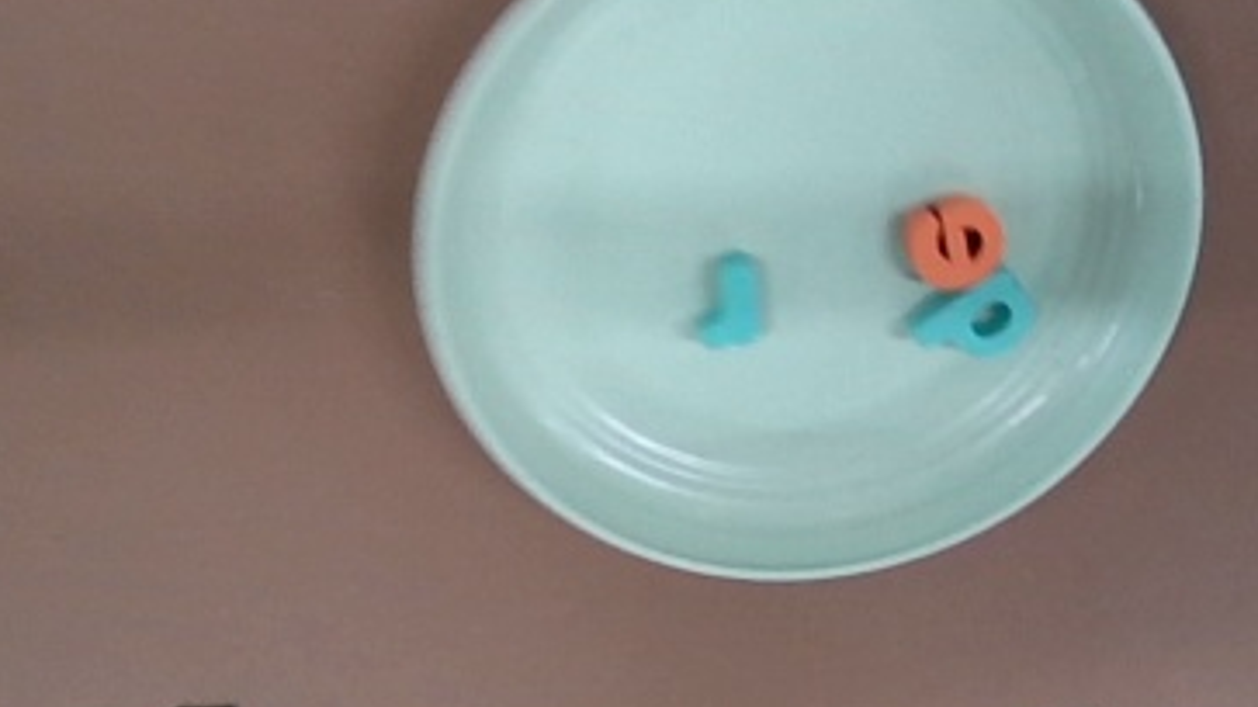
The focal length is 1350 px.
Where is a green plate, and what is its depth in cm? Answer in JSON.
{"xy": [795, 53], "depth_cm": 33.5}
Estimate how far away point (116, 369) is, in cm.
36.0
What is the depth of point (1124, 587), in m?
0.430
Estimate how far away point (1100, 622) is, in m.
0.436
